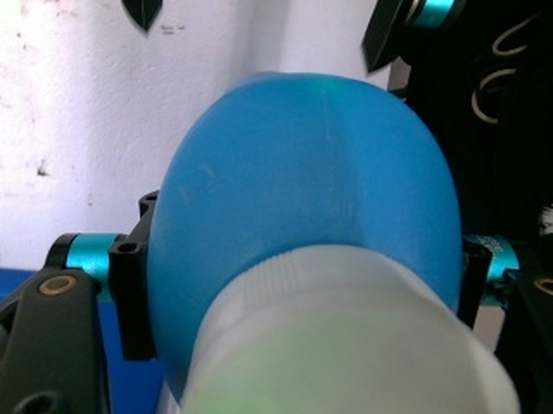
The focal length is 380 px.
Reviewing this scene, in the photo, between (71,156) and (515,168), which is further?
(515,168)

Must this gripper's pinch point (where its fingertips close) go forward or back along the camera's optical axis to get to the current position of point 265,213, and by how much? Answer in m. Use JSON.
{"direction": "back", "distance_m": 0.035}

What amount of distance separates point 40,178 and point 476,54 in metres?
0.407

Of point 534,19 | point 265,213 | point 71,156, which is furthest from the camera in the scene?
point 534,19

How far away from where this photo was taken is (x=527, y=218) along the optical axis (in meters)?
0.381

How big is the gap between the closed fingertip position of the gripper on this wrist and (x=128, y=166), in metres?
0.208

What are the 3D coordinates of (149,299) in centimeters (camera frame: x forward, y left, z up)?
(9.0, 3.1, -2.3)

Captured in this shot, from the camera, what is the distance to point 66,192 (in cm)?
28.3

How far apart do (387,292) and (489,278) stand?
0.178 ft

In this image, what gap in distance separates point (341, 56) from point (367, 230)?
0.231m

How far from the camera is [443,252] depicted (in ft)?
0.282

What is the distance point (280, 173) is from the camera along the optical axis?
8.1 centimetres

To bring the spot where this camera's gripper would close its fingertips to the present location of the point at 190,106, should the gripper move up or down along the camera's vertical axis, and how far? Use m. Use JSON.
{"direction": "up", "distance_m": 0.082}

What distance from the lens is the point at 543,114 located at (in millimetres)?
353

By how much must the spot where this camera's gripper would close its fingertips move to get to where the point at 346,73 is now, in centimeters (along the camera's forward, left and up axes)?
(16.7, -5.0, 10.6)

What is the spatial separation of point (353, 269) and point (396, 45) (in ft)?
0.336

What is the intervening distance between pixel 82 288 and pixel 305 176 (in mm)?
55

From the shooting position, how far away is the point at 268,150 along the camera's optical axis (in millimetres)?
83

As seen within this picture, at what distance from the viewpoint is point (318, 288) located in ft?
0.206

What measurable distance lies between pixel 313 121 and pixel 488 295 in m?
0.066

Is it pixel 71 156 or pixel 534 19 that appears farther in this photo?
pixel 534 19

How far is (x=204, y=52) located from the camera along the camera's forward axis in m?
0.264

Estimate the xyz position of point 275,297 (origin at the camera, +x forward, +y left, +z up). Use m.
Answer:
(0.063, 0.000, -0.015)

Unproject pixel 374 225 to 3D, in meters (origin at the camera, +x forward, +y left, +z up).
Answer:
(0.080, -0.020, -0.004)

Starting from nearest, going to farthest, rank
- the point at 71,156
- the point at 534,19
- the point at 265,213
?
the point at 265,213, the point at 71,156, the point at 534,19

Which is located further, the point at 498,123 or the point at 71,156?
the point at 498,123

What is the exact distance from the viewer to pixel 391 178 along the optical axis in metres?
0.084
